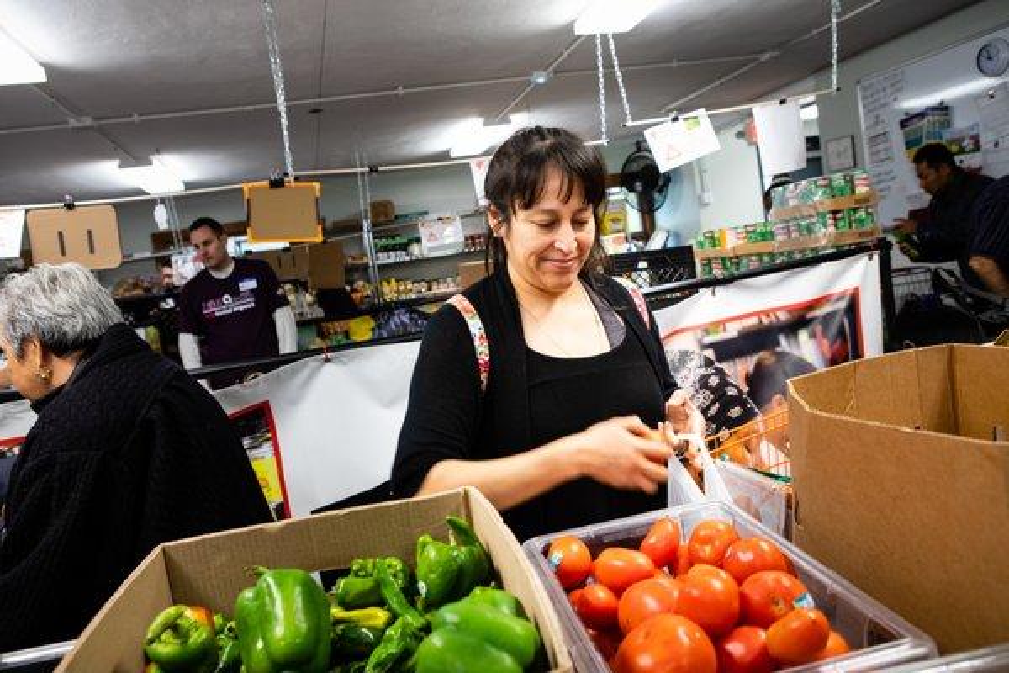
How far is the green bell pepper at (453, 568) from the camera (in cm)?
82.3
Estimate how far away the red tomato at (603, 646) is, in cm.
82.7
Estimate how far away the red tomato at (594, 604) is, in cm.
82.0
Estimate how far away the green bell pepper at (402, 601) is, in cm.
83.2
